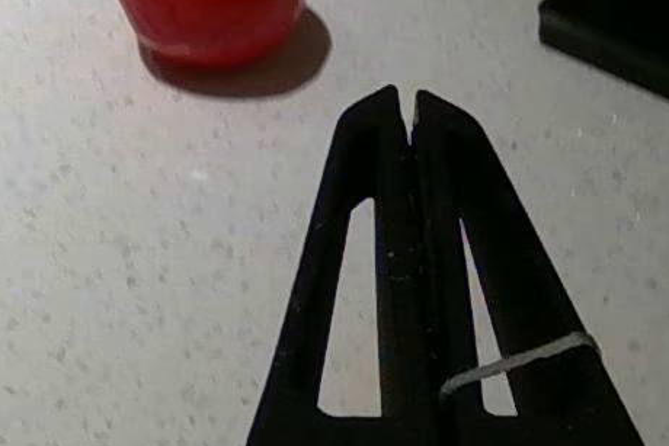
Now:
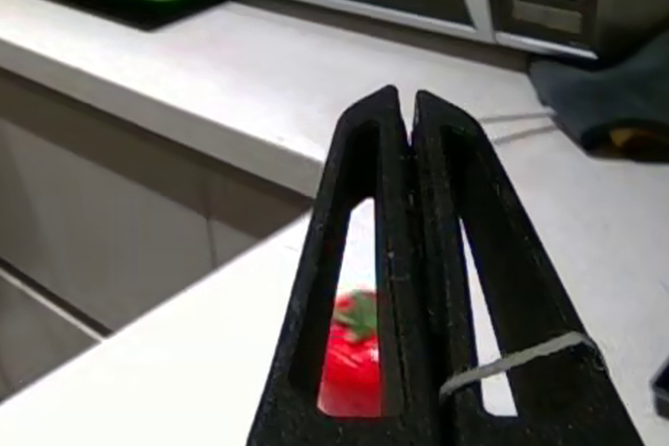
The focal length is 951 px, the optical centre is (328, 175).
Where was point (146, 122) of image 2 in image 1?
out of view
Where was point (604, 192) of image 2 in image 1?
out of view
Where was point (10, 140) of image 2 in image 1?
out of view
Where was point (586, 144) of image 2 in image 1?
out of view
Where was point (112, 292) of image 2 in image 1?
out of view
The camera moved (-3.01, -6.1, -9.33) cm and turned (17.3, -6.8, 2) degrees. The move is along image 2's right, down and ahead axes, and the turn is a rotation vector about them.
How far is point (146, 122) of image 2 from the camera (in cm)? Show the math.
Same point in image 1: out of view, so can't triangulate
Estimated depth ≈ 86.8 cm
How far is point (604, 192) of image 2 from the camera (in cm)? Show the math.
Same point in image 1: out of view, so can't triangulate
Estimated depth ≈ 67.5 cm
